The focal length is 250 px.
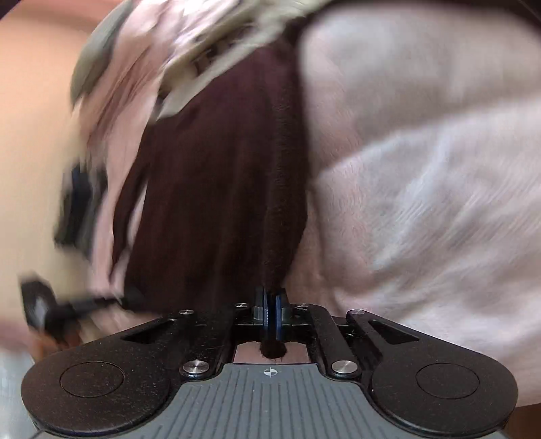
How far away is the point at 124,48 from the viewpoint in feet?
1.721

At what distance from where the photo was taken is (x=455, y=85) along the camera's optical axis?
122mm

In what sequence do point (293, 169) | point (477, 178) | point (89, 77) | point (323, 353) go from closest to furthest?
point (323, 353) → point (477, 178) → point (293, 169) → point (89, 77)

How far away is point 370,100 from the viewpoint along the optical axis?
0.551 feet

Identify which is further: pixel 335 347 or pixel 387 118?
pixel 387 118

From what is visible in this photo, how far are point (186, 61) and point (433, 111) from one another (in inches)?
19.03

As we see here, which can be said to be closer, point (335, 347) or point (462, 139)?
point (335, 347)

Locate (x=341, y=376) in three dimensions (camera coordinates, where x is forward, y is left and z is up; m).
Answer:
(0.054, -0.017, -0.036)

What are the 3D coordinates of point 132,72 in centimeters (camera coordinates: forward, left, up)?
(62.4, 47.7, 55.0)

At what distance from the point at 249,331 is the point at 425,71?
21.1cm

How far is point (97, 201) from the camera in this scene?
2.338ft

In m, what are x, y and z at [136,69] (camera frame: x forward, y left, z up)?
(0.611, 0.453, 0.547)

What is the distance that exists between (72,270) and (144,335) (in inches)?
47.06

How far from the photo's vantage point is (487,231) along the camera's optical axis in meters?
0.105

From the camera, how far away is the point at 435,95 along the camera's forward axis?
133 mm

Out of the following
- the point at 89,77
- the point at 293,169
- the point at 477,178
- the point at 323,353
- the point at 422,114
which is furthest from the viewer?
the point at 89,77

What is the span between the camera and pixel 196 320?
8.4cm

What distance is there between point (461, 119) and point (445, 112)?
1.3 centimetres

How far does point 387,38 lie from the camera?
6.00 inches

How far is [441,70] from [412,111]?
0.048 meters

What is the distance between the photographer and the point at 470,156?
0.379ft

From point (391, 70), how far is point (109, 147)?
2.930 feet

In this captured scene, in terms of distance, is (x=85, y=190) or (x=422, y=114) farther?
(x=85, y=190)
